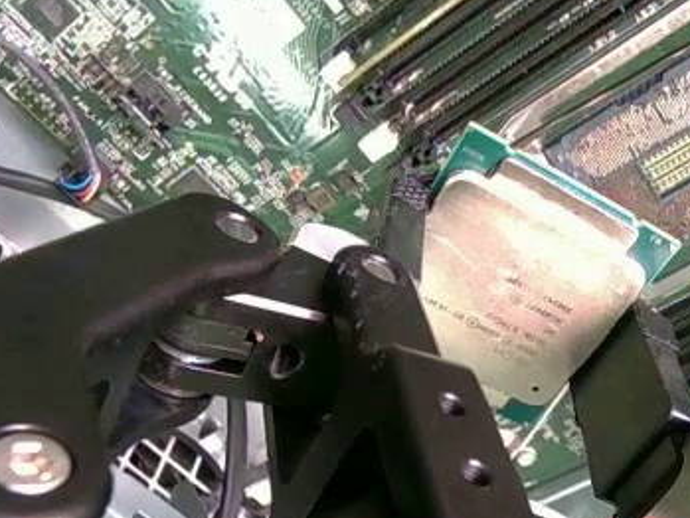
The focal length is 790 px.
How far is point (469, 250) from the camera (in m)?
0.152
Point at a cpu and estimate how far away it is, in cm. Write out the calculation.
Pixel: (526, 277)
Endpoints: (424, 219), (608, 330)
Apparent span = sqrt((608 - 424)**2 + (330 - 219)**2) = 215 px
True span ~ 4.3 cm
Depth = focal length * true span / apparent span = 790 * 4.3 / 215 = 15.8 cm
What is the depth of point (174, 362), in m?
0.109
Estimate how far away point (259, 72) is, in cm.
21.0
